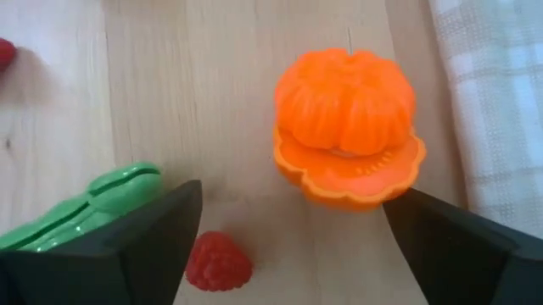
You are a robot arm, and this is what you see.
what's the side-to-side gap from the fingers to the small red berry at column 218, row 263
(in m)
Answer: Just about 0.031 m to the left.
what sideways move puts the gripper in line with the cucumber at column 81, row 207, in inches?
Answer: That's 3.5 in to the left.
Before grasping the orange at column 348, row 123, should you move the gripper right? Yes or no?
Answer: Yes.
